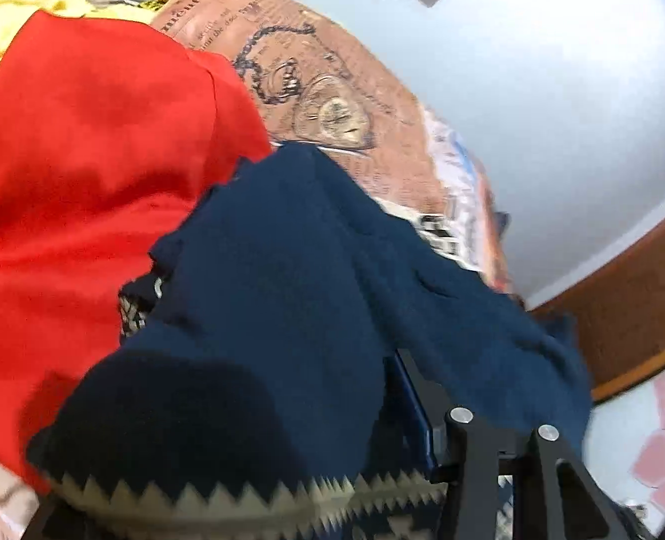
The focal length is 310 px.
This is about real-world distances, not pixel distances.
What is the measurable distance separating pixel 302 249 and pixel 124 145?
0.123 meters

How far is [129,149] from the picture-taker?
0.135 m

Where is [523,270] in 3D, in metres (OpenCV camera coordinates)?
(1.272, -0.001, 1.763)

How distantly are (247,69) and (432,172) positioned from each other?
0.867ft

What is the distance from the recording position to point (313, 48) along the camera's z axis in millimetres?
335

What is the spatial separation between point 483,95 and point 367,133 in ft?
3.359

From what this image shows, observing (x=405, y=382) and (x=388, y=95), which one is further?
(x=388, y=95)

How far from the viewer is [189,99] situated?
0.527ft

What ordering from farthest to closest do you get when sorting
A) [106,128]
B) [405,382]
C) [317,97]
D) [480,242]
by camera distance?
[480,242] → [317,97] → [106,128] → [405,382]

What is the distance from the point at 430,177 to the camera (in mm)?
365

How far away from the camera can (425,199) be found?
1.082ft

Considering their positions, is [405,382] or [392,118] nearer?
[405,382]

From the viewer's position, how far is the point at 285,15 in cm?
30.1

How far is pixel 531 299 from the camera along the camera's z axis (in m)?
1.955

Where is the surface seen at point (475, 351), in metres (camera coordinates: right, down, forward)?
(0.077, 0.043, 0.148)

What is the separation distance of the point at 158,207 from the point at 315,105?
26.4cm

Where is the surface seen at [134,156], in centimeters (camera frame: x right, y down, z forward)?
(-11.2, -6.5, 13.9)

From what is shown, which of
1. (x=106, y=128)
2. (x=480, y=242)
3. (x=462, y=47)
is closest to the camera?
(x=106, y=128)

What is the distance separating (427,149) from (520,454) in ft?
1.480

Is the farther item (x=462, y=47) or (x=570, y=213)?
(x=570, y=213)

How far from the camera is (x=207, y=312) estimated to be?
8.7cm

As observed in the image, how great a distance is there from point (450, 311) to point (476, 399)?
0.050 meters

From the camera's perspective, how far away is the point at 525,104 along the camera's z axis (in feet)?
3.287
